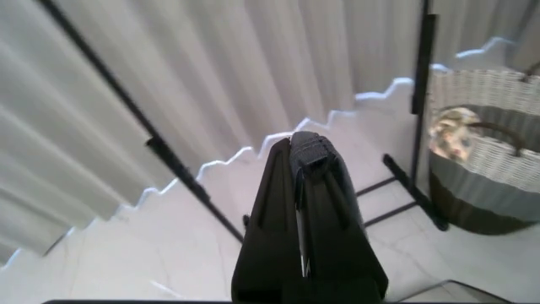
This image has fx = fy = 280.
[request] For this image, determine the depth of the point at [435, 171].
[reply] The depth of the point at [435, 171] is 94.8 centimeters.
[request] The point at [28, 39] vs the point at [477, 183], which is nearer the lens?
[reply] Between the point at [28, 39] and the point at [477, 183], the lens is nearest to the point at [477, 183].
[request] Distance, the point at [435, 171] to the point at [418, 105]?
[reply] Measured point to point, the point at [435, 171] and the point at [418, 105] are 27.7 centimeters apart.
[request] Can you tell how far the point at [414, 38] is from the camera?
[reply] Looking through the camera, the point at [414, 38] is about 137.4 centimeters away.
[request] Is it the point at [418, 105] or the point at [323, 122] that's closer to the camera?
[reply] Measured from the camera, the closer of the point at [418, 105] and the point at [323, 122] is the point at [418, 105].
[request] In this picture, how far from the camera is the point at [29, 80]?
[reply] Relative to the camera, the point at [29, 80] sits at a depth of 106.4 centimeters.
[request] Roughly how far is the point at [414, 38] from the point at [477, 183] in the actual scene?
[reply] Straight-line distance, the point at [414, 38] to the point at [477, 183]: 89.0 centimeters.
